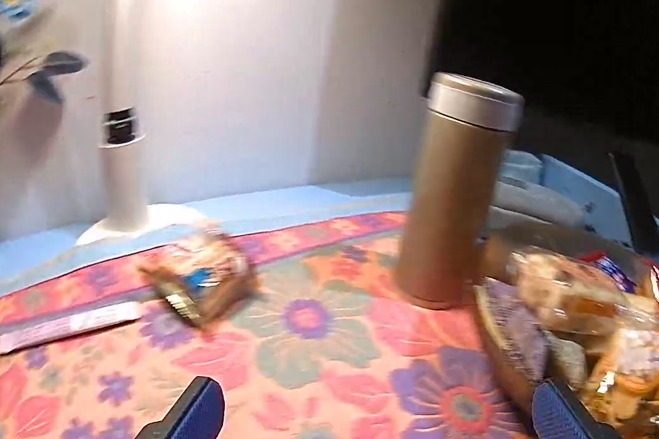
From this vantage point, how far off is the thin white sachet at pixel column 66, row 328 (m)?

About 0.245 m

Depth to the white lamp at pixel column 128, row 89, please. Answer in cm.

About 30.2 cm

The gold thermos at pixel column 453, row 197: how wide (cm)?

About 6.7 cm

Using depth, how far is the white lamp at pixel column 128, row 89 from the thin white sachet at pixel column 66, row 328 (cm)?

About 23.3 cm

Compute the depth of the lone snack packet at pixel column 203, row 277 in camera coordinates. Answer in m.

About 0.288 m

